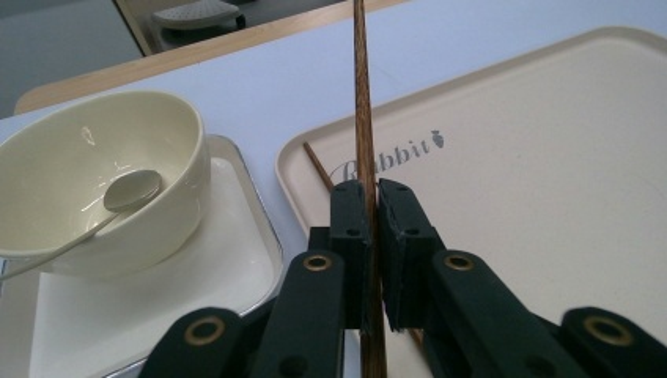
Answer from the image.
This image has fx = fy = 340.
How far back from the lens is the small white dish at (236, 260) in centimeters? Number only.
20.7
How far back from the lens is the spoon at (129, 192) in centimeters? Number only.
22.2
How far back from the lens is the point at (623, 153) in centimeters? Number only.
24.0
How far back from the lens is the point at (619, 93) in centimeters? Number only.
28.3
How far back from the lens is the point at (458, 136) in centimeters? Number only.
26.3
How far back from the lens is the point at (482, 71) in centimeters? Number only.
30.2
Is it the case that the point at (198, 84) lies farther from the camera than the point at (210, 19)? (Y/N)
N
